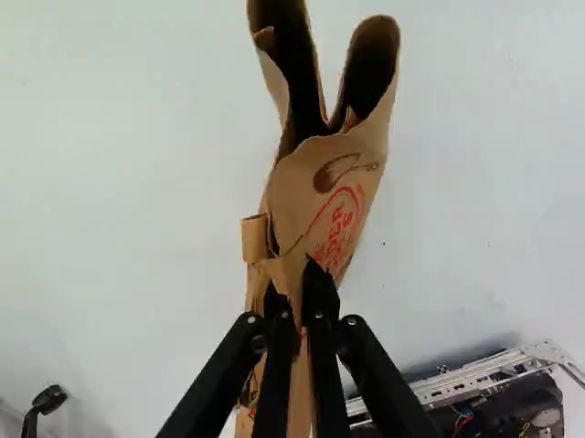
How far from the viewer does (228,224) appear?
467 millimetres

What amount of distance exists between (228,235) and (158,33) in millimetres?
377

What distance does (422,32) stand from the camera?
0.345 metres

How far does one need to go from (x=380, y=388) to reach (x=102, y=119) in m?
0.595

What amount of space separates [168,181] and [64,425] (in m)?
1.091

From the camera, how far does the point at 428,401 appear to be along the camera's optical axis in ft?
1.536

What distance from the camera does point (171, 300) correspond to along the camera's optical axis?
1.768 feet

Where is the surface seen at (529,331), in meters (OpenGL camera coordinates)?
(0.533, -0.246, -0.491)

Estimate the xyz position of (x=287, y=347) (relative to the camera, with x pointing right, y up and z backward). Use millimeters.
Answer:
(-6, -61, -110)

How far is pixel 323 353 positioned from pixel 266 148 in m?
0.382

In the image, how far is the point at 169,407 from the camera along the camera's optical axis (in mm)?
671

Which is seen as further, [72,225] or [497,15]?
[72,225]

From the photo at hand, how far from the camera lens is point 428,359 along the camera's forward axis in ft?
1.749

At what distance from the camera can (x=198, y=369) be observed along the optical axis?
1.991ft

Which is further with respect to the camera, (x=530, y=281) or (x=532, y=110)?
(x=530, y=281)

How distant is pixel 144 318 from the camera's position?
564 millimetres

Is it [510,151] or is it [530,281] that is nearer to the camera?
[510,151]

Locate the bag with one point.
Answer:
[314, 182]
